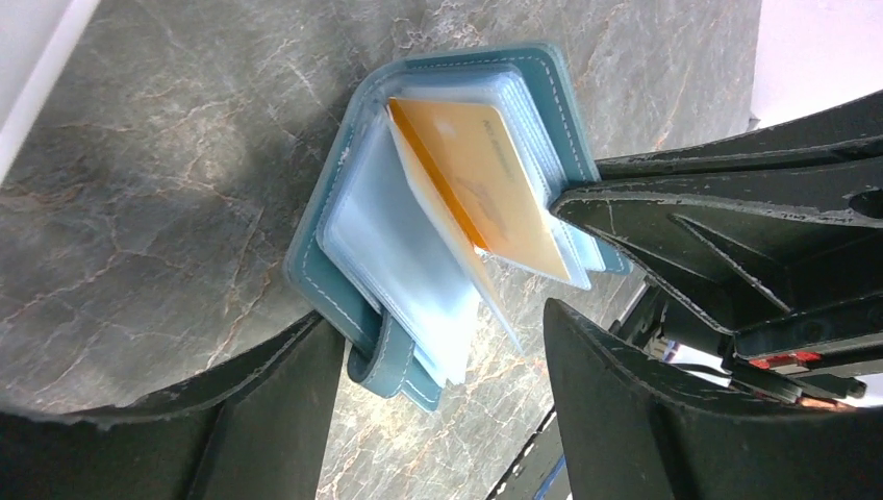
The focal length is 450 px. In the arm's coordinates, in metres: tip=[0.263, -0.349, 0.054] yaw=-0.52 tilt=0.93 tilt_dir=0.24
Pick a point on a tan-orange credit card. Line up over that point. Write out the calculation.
Tan-orange credit card: at (455, 132)
Spot straight below the gripper: (435, 304)
Offset right in the image ~ 0.005 m
Offset up in the image ~ 0.056 m
Image right, in the arm's axes = (cos(yaw), sin(yaw)) = (cos(-0.52), sin(-0.52)) = (0.868, -0.497)
Image up, in the arm's axes = (-sin(yaw), cos(yaw)) = (0.497, 0.868)
Move = offset right * image right + offset up * image up = 0.005 * (0.868, -0.497) + 0.056 * (0.497, 0.868) = (0.032, 0.046) m
New position = tip + move = (0.263, -0.349) + (0.032, 0.046) = (0.295, -0.303) m
Length of the move = sqrt(0.032**2 + 0.046**2) = 0.056 m
Lined up already (within 0.02 m)? 0.056 >= 0.02, so no
